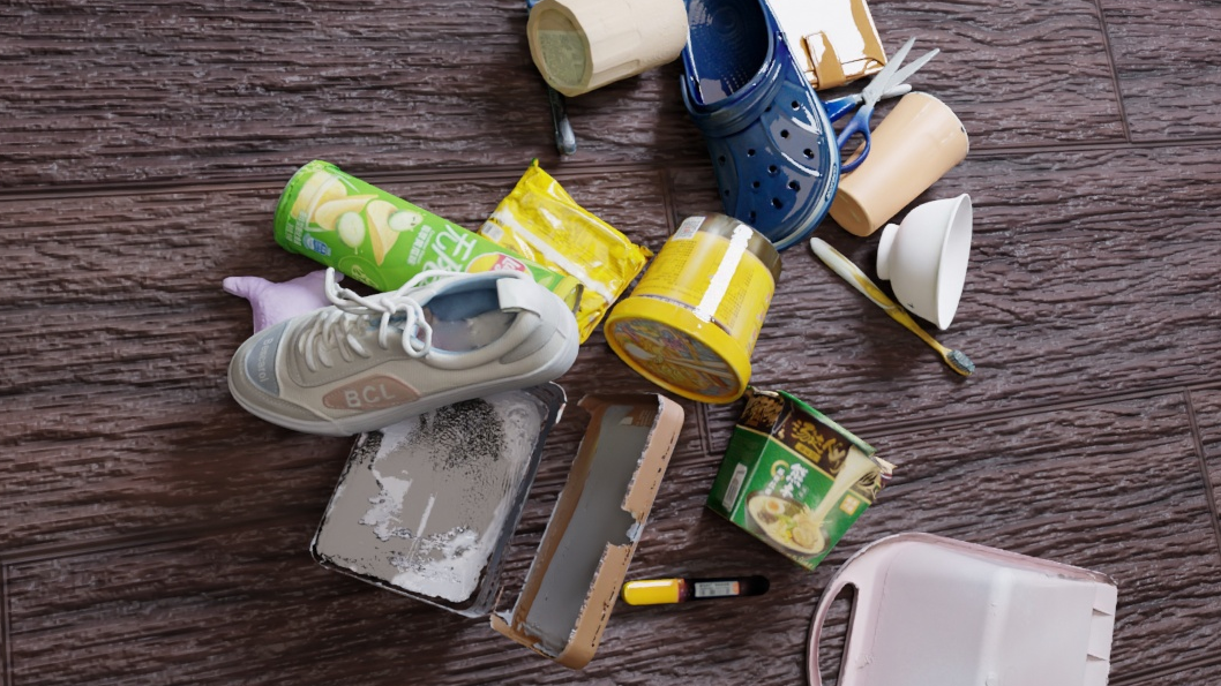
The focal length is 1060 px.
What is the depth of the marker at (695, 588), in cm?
83.3
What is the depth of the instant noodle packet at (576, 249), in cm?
83.5
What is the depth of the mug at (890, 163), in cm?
93.8
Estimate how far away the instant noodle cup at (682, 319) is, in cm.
83.3
